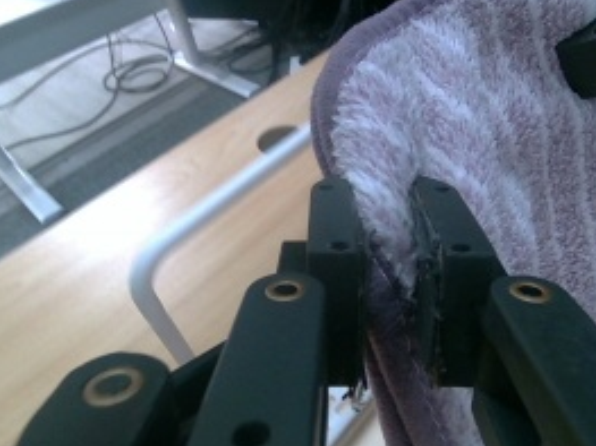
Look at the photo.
Which is nearer to the camera, would you say: the spot at column 16, row 89 or the spot at column 402, row 415?
Answer:
the spot at column 402, row 415
Can you see a white bent metal bar? True or false?
Answer:
true
Point to the towel, then give the depth in m.
Answer:
column 504, row 123, 0.142m
